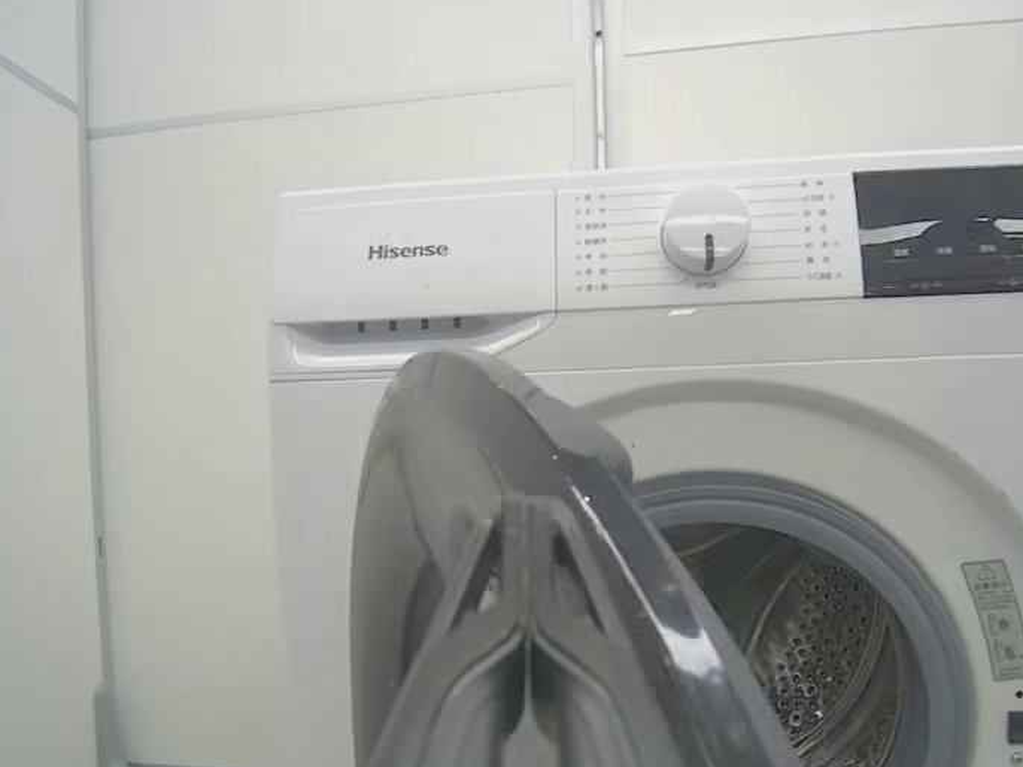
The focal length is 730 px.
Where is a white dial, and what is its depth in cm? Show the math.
Location: (706, 220)
Edge pixels: (705, 185), (705, 275)
Span in the image = 275 − 185 = 90 px
True span ≈ 4.9 cm
Distance from the camera = focal length × true span / span in the image = 730 × 4.9 / 90 = 39.7 cm
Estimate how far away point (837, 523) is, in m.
0.45
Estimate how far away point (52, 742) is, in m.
1.07
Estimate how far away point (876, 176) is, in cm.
39.3
